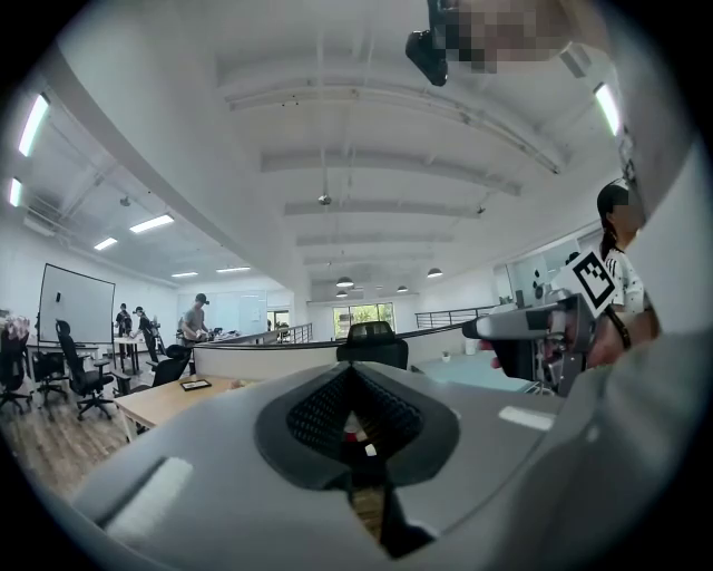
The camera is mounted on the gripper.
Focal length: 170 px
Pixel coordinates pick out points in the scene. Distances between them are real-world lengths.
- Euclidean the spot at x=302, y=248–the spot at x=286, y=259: 4 feet.
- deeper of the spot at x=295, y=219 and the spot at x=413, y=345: The spot at x=295, y=219.
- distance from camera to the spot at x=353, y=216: 14 feet.
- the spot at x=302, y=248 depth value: 18 feet.
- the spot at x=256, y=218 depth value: 8 feet.
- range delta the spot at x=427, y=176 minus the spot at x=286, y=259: -4 feet.
